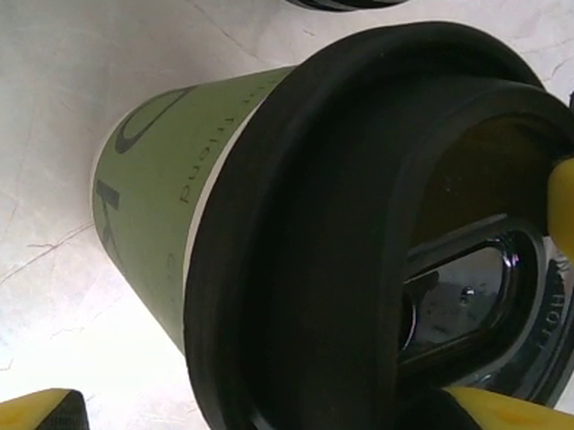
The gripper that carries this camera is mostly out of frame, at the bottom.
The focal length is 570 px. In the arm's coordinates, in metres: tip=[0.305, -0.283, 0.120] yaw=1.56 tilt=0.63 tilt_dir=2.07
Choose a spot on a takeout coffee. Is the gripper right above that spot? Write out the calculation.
Takeout coffee: at (159, 208)
Going straight down, the gripper lands at: (255, 418)
Offset right in the image ≈ -0.004 m
Offset up in the image ≈ 0.031 m
Image right, in the arm's axes = (cos(yaw), sin(yaw)) = (cos(1.56), sin(1.56)) = (0.011, 1.000)
Image up, in the arm's axes = (-sin(yaw), cos(yaw)) = (-1.000, 0.011)
Move = offset right · image right + offset up · image up = -0.004 · (0.011, 1.000) + 0.031 · (-1.000, 0.011) = (-0.031, -0.004) m
New position = tip + move = (0.305, -0.283) + (-0.031, -0.004) = (0.274, -0.287) m
Distance to move = √((-0.031)² + (-0.004)²) = 0.031 m
Lined up (within 0.02 m)? 0.031 ≥ 0.02, so no
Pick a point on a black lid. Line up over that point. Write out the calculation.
Black lid: at (332, 289)
Going straight down, the gripper lands at: (255, 418)
Offset right in the image ≈ 0.000 m
Offset up in the image ≈ 0.027 m
Image right, in the arm's axes = (cos(yaw), sin(yaw)) = (cos(1.56), sin(1.56)) = (0.011, 1.000)
Image up, in the arm's axes = (-sin(yaw), cos(yaw)) = (-1.000, 0.011)
Move = offset right · image right + offset up · image up = 0.000 · (0.011, 1.000) + 0.027 · (-1.000, 0.011) = (-0.027, 0.000) m
New position = tip + move = (0.305, -0.283) + (-0.027, 0.000) = (0.278, -0.283) m
Distance to move = √((-0.027)² + 0.000²) = 0.027 m
Already lined up (within 0.02 m)? 0.027 ≥ 0.02, so no
